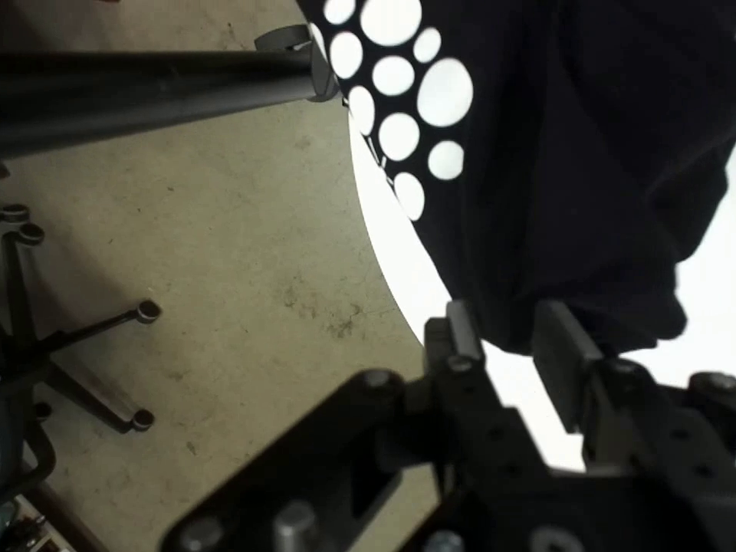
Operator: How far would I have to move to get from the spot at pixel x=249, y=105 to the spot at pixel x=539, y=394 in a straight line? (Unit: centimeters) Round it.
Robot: About 50 cm apart.
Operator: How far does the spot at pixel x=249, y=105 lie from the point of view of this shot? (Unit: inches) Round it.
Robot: The spot at pixel x=249, y=105 sits about 11 in away.
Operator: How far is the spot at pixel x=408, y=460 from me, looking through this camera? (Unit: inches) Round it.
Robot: Close to 5 in.
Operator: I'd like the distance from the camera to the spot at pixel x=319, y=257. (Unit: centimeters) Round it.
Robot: It's 148 cm away.
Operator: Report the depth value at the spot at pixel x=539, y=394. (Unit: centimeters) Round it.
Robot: I'd estimate 65 cm.
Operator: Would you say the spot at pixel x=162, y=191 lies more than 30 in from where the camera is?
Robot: yep
